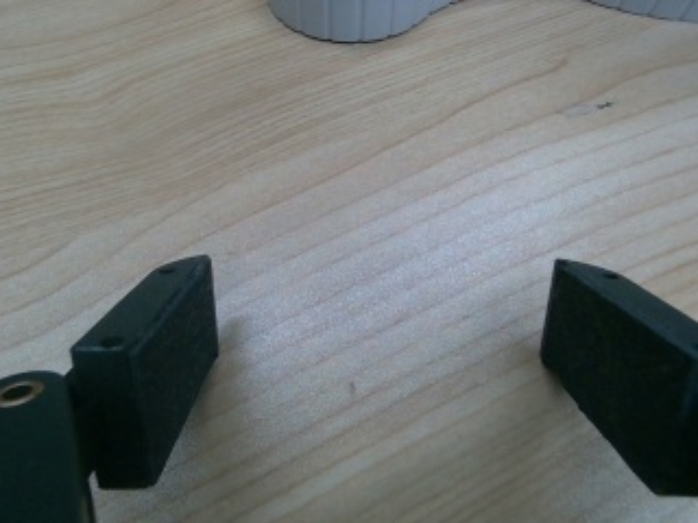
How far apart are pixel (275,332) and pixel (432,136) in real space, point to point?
About 3.7 inches, straight-line.
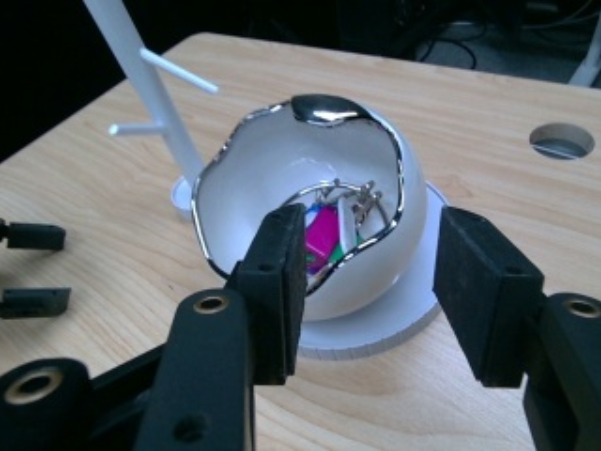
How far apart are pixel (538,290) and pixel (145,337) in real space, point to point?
About 11.1 inches, straight-line.
